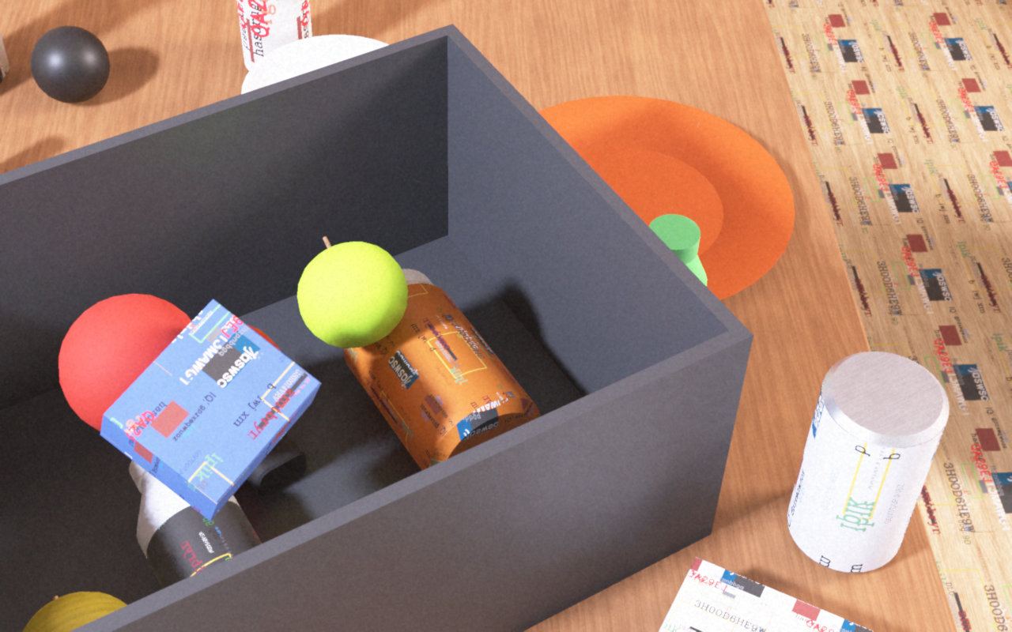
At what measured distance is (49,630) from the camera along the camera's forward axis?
73.8 cm

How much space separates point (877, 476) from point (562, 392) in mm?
223

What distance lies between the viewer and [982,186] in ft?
7.91

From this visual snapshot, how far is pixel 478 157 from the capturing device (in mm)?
938

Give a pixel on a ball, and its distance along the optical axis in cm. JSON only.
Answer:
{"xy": [69, 64], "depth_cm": 108.4}

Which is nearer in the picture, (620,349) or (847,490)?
(847,490)

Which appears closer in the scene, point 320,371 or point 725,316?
point 725,316

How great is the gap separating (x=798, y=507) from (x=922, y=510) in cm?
119.0

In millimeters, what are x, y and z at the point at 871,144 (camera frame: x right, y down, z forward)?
(603, -282, 2475)

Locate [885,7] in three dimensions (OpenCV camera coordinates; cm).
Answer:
(69.4, -56.5, 274.6)

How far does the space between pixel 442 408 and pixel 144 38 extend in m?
0.51

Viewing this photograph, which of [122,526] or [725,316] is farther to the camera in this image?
[122,526]

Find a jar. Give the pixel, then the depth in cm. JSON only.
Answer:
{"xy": [439, 379], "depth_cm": 84.5}

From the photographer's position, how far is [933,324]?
7.205 feet

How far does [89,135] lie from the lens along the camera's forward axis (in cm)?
110.0

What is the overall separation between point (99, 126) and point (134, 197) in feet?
0.88

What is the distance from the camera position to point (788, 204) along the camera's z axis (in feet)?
3.43

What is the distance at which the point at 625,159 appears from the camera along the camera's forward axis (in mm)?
1090

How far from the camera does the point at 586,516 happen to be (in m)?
0.77
